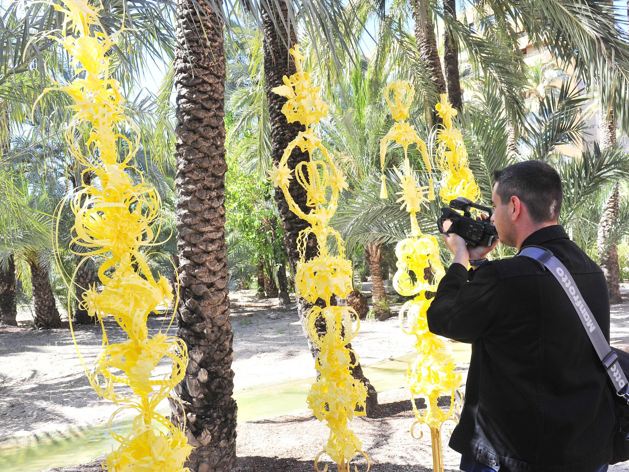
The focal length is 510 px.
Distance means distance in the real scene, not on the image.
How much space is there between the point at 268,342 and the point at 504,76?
7226mm

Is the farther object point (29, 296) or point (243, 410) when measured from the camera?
point (29, 296)

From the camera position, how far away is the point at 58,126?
5560 mm

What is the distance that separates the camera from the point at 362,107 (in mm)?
8734

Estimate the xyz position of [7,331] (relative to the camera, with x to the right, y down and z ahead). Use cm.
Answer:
(-821, 255, 1384)

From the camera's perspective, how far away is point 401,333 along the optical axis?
1114cm

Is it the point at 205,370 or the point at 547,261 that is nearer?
the point at 547,261

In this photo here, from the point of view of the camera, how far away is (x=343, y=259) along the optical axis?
2474 millimetres

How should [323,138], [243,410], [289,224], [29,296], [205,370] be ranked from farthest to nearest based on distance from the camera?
1. [29,296]
2. [323,138]
3. [243,410]
4. [289,224]
5. [205,370]

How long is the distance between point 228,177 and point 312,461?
12832 millimetres

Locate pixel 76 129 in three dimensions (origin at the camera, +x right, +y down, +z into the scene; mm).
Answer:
(-2480, -1113, 5386)

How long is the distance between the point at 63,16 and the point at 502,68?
17.8ft

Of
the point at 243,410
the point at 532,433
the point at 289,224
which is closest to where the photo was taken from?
the point at 532,433

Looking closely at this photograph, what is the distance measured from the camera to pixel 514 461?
1738 millimetres

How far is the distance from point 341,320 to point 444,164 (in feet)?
4.93

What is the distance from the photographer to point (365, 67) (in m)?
12.0

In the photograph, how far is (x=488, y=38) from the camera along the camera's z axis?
315 inches

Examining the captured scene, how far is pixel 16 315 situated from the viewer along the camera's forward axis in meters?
15.5

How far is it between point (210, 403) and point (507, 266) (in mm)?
2619

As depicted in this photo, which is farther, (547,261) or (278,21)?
(278,21)

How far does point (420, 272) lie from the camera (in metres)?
2.88

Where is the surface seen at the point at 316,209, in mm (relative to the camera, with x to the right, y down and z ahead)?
(9, -131, 2524)

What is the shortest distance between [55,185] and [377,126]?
815cm
